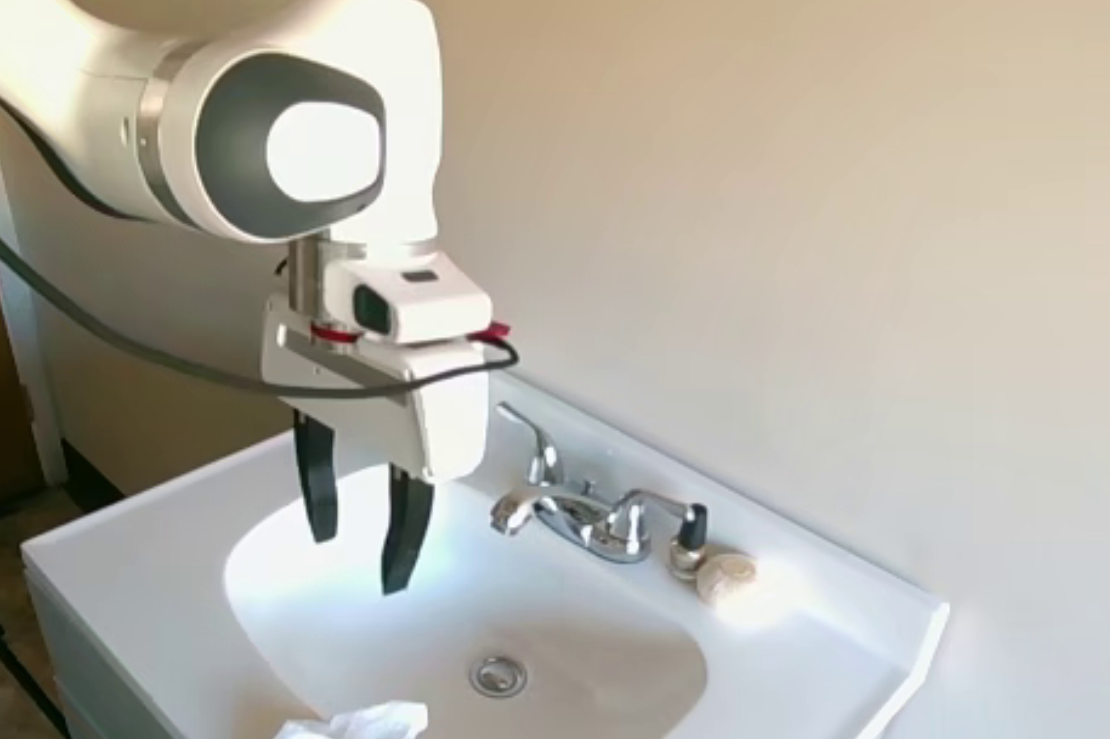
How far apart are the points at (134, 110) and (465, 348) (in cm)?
20.3
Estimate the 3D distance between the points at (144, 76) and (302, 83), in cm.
8.2
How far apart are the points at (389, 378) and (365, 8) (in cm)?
19.1
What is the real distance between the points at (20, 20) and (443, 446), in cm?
28.8
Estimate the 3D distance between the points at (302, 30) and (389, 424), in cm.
20.9
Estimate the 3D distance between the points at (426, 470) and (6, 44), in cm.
28.9
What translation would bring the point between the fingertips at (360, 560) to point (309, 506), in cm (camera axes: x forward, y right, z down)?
1.8, -3.7, -3.5
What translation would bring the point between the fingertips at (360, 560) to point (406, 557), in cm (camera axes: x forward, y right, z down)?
-4.5, 3.4, -0.6
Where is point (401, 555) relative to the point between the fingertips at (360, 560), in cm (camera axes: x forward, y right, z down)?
-4.9, 3.1, -0.8
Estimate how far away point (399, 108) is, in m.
0.51
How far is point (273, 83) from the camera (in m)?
0.43
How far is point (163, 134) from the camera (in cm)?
44.5
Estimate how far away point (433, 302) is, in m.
0.52
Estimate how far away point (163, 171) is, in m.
0.45
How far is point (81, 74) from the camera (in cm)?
48.1
